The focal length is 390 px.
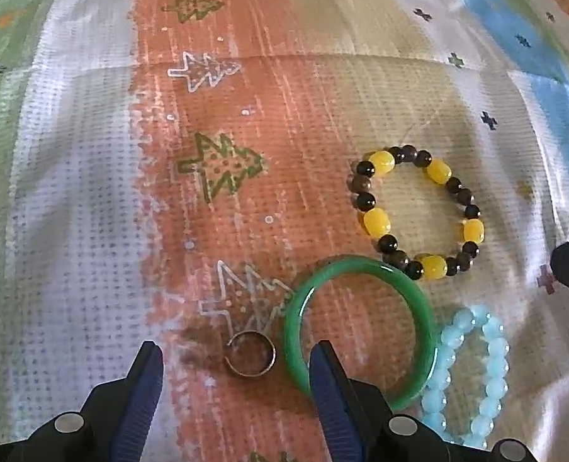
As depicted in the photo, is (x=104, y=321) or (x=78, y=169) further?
(x=78, y=169)

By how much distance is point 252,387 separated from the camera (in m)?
0.146

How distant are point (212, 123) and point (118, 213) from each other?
68 mm

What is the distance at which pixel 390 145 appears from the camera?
0.212m

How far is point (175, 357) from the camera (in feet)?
0.469

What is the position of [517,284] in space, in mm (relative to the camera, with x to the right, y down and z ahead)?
(138, 28, 196)

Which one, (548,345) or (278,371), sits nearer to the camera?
(278,371)

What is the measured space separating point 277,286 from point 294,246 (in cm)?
2.1

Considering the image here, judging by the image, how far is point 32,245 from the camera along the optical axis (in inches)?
5.68

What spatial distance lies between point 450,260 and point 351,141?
3.26 inches

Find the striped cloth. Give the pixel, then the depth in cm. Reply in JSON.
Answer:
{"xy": [78, 219], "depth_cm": 15.4}

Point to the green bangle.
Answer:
(361, 330)

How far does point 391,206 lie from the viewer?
0.643 feet

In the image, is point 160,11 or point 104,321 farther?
point 160,11

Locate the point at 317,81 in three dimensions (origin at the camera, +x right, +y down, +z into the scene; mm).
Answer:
(21, -90, 220)

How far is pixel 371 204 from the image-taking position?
7.42 inches

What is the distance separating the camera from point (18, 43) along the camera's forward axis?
19.0 centimetres

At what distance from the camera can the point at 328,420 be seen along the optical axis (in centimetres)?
9.5

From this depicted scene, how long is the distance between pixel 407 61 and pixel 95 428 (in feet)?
0.900
